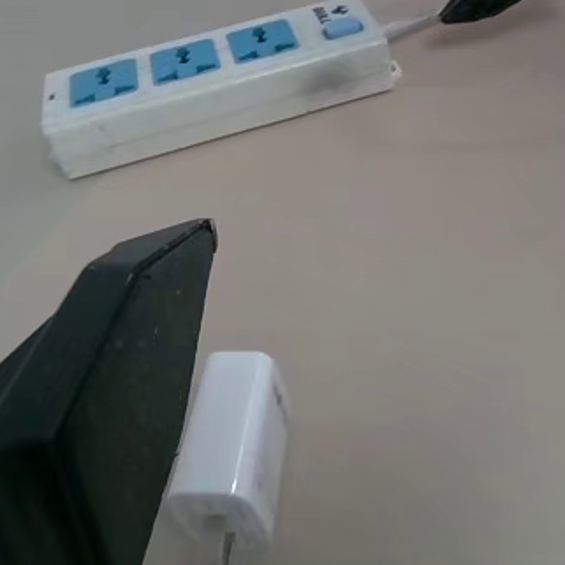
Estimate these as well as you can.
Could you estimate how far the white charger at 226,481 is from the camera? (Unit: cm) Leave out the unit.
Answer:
18.4
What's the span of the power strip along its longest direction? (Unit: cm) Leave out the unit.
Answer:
16.4
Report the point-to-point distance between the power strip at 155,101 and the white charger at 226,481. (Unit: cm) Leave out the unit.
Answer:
19.1
